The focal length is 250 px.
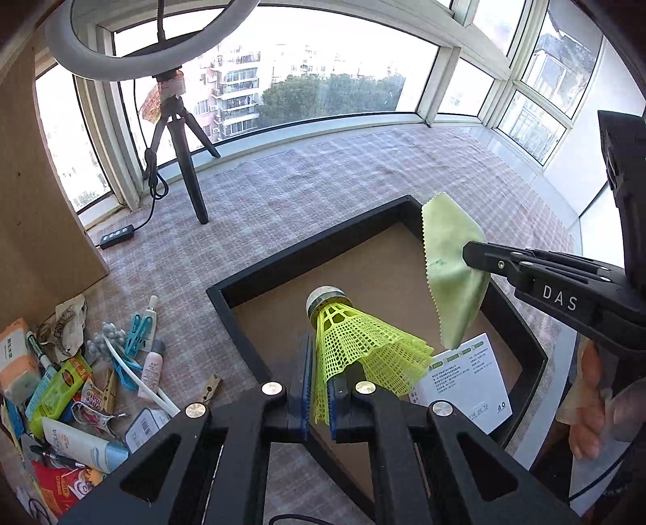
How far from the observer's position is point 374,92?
0.519 meters

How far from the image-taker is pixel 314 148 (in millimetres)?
469

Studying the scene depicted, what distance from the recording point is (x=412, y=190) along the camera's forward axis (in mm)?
439

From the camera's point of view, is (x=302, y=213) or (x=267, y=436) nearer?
(x=267, y=436)

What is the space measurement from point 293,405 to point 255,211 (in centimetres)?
32.3

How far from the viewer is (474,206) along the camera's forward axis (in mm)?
456

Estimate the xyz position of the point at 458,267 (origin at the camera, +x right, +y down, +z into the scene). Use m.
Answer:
(0.093, -0.004, 0.147)

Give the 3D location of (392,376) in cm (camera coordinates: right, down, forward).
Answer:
(3.5, 4.9, 10.6)

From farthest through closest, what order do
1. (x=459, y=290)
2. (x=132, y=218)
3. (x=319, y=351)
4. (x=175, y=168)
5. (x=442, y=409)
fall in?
(x=175, y=168) > (x=132, y=218) > (x=459, y=290) > (x=319, y=351) > (x=442, y=409)

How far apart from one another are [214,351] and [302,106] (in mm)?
502

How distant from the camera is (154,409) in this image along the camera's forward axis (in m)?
0.192

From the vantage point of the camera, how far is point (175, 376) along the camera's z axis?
21.7 centimetres

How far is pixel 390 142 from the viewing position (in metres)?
0.541

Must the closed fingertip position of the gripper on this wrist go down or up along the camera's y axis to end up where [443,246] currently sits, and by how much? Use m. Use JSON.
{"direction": "up", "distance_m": 0.054}

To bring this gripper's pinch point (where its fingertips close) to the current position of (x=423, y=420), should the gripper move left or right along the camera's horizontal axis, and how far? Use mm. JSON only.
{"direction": "right", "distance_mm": 33}

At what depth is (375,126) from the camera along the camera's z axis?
1.893ft

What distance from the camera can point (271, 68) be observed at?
0.340 m

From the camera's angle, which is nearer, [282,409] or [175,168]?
[282,409]

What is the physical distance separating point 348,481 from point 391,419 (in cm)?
15.8

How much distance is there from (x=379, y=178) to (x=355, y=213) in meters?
0.123

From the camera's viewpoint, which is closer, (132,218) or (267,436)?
(267,436)

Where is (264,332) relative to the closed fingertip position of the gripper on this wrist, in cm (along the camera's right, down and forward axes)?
(-5.9, 2.8, 12.8)

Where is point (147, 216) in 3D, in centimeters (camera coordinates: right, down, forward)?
(-27.7, -9.2, 32.3)

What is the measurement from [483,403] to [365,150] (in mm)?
518

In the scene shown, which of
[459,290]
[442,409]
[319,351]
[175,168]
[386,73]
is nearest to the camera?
[442,409]

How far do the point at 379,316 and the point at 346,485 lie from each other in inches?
7.60

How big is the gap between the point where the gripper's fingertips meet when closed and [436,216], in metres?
0.118
